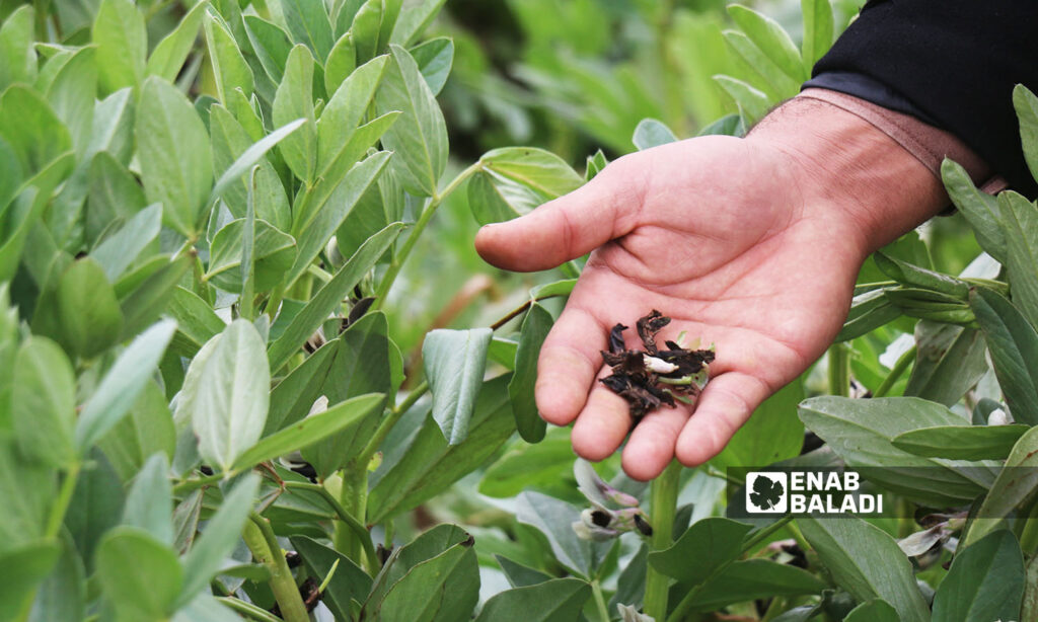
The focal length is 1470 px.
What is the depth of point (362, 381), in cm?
54.6
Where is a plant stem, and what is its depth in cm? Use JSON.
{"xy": [418, 233], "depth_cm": 59.1}
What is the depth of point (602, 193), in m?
0.638
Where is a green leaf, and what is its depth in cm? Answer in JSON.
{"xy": [876, 446], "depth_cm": 54.2}
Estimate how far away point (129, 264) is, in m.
0.435
